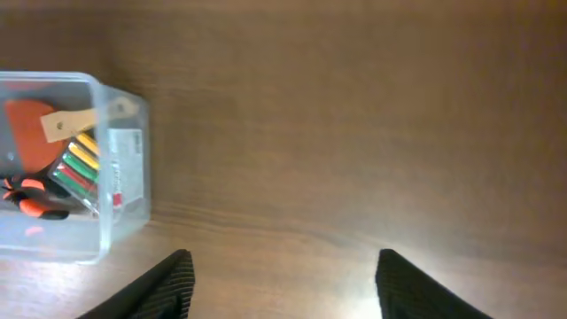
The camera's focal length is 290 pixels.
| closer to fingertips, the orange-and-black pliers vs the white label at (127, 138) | white label |
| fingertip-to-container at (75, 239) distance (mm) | 364 |
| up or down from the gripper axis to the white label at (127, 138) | down |
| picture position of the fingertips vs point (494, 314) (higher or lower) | higher |
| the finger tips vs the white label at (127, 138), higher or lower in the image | lower |
